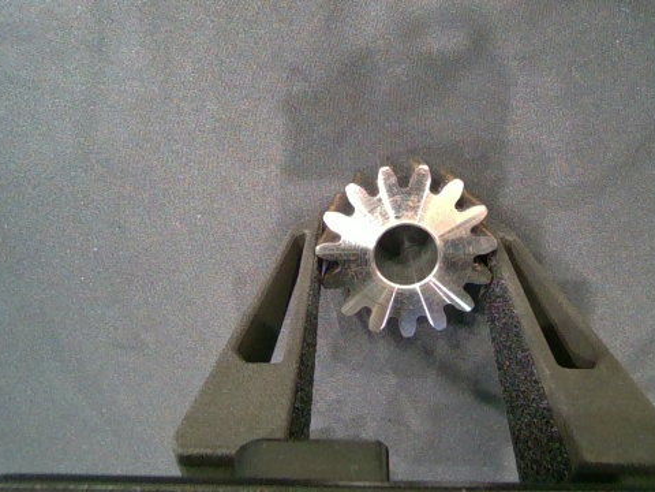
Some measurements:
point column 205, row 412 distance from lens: 7.0 centimetres
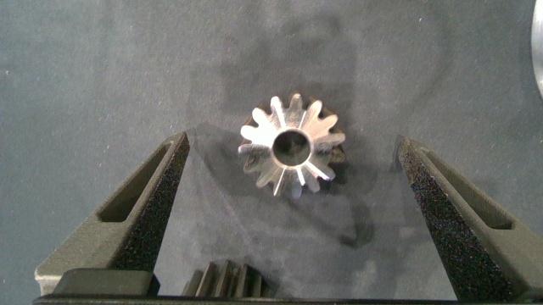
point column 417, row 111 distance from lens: 13.1 centimetres
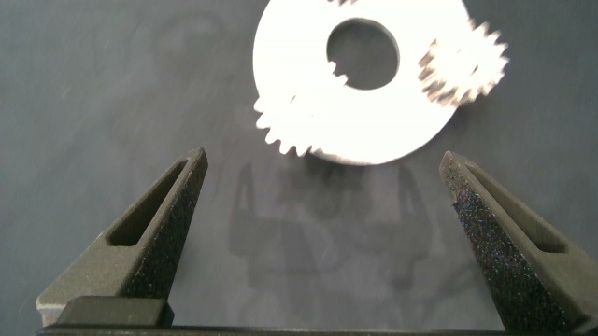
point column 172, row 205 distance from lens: 9.0 centimetres
